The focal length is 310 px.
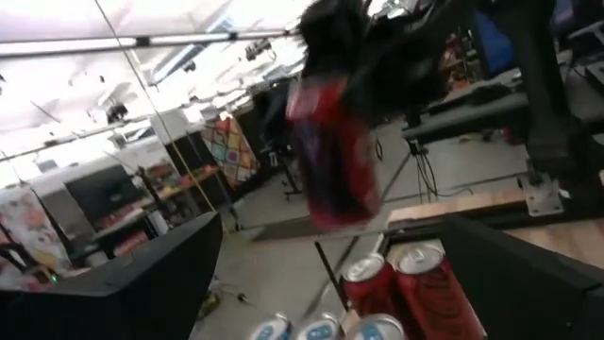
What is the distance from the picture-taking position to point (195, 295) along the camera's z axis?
8.8 centimetres

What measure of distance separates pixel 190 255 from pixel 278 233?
143.15 inches

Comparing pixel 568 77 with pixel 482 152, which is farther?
pixel 482 152

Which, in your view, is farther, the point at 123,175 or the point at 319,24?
the point at 123,175

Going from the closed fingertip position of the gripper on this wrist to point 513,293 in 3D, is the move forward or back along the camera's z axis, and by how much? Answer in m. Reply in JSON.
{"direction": "back", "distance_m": 0.035}

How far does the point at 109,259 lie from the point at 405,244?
3.091 meters

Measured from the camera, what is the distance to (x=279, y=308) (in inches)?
88.76

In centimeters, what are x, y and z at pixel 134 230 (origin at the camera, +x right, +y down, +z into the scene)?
(-168.4, 57.4, 300.3)

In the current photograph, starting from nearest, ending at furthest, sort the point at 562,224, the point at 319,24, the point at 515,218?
the point at 319,24 < the point at 562,224 < the point at 515,218

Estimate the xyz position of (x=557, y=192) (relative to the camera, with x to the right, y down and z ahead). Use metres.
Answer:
(0.485, 0.037, 0.580)

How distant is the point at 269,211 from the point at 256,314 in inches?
95.19

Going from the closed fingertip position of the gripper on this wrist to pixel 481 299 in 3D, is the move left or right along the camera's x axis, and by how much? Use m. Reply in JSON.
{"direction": "right", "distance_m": 0.040}

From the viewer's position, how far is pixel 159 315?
0.070 m

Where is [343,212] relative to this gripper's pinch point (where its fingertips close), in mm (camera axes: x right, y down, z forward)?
(22, 14, 144)

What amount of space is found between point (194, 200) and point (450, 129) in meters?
3.973

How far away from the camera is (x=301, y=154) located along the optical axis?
0.251 metres

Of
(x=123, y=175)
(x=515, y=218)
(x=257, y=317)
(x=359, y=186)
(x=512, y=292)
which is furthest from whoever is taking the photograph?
(x=123, y=175)

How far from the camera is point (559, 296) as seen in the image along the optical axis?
63mm

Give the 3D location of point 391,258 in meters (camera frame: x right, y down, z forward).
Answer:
(0.189, 0.187, 0.667)

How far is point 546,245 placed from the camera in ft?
1.642

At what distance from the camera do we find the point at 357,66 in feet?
0.814

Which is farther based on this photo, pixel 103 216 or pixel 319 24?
pixel 103 216

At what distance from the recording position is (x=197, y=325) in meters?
2.532

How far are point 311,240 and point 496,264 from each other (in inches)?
121.24

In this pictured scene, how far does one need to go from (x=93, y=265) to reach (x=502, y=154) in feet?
13.403

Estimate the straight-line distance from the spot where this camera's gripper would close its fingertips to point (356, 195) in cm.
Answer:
14.5

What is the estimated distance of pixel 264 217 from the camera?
4452mm
